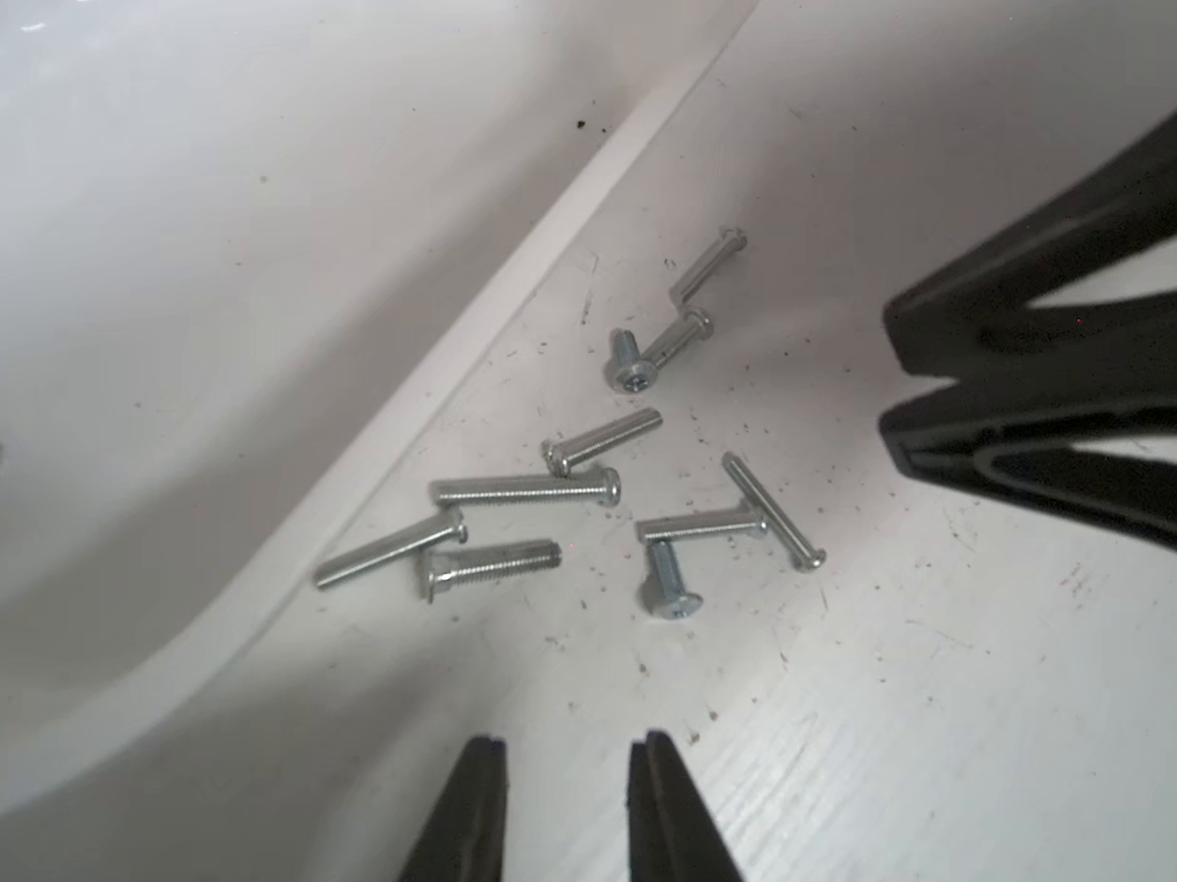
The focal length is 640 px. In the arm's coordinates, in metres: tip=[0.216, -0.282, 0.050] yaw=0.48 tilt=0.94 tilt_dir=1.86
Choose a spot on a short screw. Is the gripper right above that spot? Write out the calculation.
Short screw: at (629, 372)
Spot straight below the gripper: (521, 748)
Error right in the image ≈ 0.026 m
Error up in the image ≈ 0.084 m
Image right, in the arm's axes = (cos(yaw), sin(yaw)) = (cos(0.48), sin(0.48)) = (0.887, 0.462)
Image up, in the arm's axes = (-sin(yaw), cos(yaw)) = (-0.462, 0.887)
Move = error right × image right + error up × image up = 0.026 × (0.887, 0.462) + 0.084 × (-0.462, 0.887) = (-0.016, 0.087) m
New position = tip + move = (0.216, -0.282) + (-0.016, 0.087) = (0.200, -0.195) m
Length of the move = √((-0.016)² + 0.087²) = 0.088 m
Lined up (within 0.02 m)? 0.088 ≥ 0.02, so no
